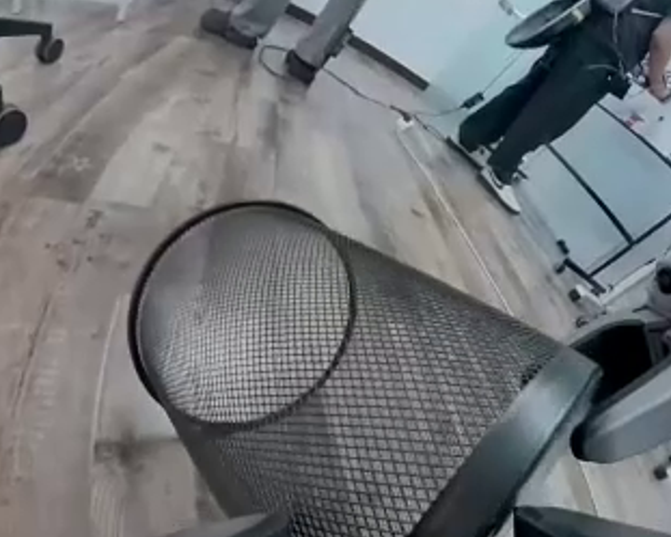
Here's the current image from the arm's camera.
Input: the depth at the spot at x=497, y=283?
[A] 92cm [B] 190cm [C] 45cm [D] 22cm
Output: A
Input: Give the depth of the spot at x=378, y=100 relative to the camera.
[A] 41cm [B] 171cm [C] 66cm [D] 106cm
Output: B
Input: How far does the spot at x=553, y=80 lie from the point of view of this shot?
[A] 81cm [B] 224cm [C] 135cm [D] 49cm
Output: C
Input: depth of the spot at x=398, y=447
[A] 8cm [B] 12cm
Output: A
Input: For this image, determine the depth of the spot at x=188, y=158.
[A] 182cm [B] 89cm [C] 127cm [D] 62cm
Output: D
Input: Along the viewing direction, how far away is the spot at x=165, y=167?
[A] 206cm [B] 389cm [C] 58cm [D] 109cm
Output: C
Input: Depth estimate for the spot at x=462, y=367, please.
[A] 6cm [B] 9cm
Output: B
